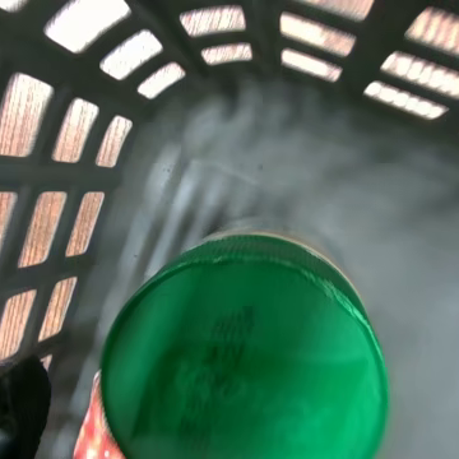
> Say whether the green-lidded can seen at (x=242, y=351) is less than 2 centimetres from the pincer tips.
Yep
